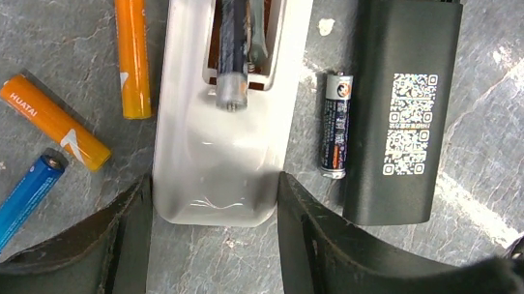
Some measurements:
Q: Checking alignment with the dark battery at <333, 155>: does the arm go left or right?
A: right
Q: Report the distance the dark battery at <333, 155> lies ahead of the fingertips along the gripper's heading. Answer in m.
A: about 0.011 metres
